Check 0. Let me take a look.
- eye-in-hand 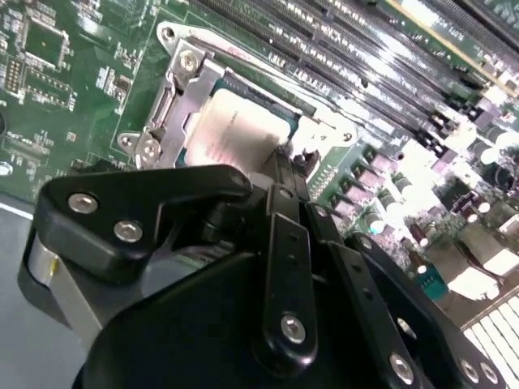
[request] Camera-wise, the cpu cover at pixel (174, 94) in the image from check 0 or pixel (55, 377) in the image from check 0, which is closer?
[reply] the cpu cover at pixel (174, 94) in the image from check 0
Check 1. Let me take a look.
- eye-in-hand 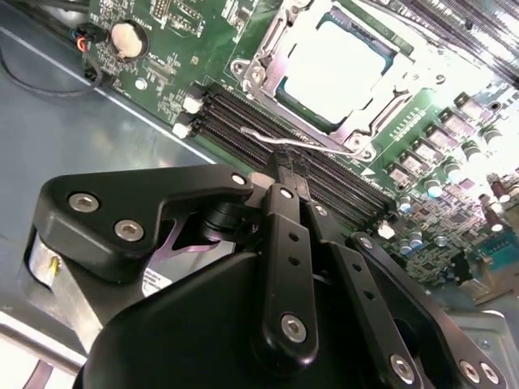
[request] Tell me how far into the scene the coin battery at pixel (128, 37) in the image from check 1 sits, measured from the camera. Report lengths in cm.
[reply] ~19.0 centimeters
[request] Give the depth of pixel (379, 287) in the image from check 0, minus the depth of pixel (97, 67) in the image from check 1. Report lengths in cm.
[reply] -9.4 centimeters
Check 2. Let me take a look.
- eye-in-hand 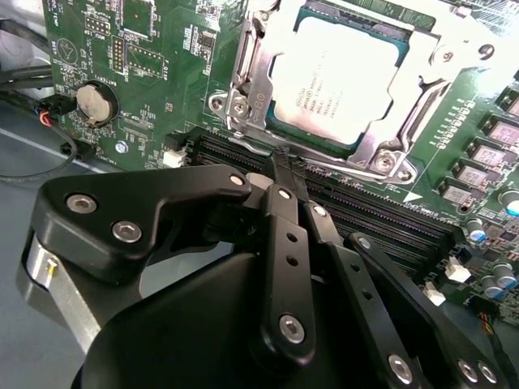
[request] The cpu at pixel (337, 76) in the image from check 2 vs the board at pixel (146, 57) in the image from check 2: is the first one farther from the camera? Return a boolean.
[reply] false
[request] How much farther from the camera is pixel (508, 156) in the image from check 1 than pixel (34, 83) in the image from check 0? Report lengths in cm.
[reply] 3.2 centimeters
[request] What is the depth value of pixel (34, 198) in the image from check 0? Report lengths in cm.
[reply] ~17.7 centimeters
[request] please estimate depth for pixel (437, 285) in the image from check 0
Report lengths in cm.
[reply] ~20.3 centimeters
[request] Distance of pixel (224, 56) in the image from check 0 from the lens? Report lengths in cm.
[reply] ~13.8 centimeters
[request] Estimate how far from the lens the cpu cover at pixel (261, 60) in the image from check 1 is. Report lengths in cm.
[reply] ~17.8 centimeters
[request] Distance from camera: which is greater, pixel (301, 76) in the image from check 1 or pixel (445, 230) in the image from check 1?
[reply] pixel (445, 230) in the image from check 1
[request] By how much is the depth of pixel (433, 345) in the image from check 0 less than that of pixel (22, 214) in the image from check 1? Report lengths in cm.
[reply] 5.8 centimeters
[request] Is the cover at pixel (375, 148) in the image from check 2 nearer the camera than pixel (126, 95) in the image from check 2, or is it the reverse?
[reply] the cover at pixel (375, 148) in the image from check 2
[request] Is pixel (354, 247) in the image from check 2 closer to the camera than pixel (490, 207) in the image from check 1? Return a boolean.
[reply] true
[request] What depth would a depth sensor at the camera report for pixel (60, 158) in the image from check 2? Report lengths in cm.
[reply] ~19.4 centimeters
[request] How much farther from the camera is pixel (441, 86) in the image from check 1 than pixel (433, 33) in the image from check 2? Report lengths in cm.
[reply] 5.2 centimeters
